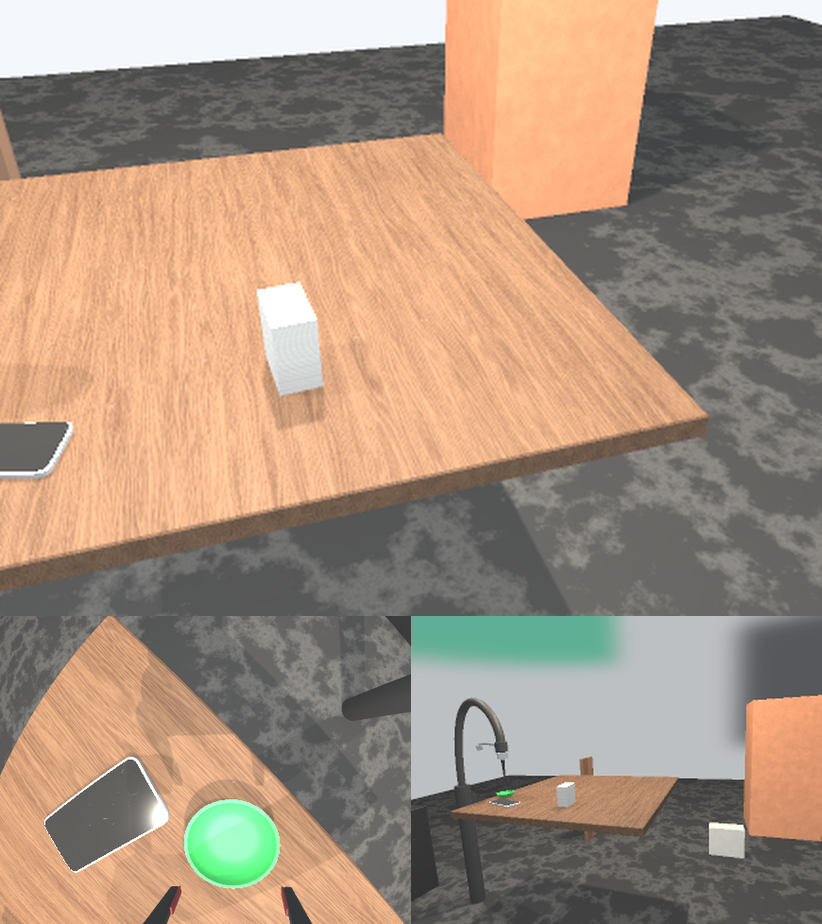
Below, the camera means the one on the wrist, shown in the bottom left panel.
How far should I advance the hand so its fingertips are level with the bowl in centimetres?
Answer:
8.9 cm
